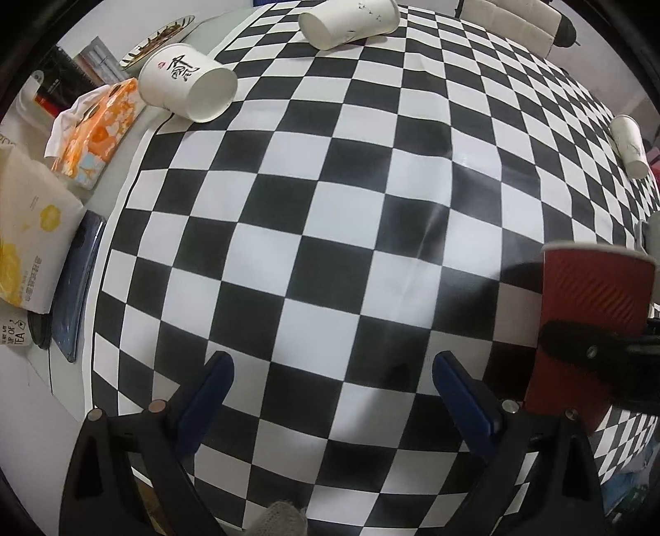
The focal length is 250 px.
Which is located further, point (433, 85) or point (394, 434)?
point (433, 85)

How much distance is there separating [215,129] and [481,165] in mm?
215

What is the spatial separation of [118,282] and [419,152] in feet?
0.839

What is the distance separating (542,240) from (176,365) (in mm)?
279

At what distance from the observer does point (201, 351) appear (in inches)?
5.62

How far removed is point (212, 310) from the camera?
0.480ft

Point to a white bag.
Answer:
(29, 230)

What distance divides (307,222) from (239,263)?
4.9 cm

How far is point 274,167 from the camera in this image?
15.9 cm

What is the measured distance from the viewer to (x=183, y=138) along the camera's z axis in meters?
0.171

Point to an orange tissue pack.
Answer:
[98,128]

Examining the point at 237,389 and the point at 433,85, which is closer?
the point at 237,389

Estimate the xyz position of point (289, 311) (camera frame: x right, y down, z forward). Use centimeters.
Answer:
(-2.4, 1.9, 14.4)

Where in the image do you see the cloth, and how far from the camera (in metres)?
(288, 205), 0.154 metres

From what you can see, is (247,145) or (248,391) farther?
(247,145)

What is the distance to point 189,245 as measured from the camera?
0.155m

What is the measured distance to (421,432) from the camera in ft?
0.418

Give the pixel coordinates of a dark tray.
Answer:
(78, 284)

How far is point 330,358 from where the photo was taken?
13.8 centimetres

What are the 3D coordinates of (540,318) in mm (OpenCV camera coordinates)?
(148, 28, 132)

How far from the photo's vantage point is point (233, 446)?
0.432ft
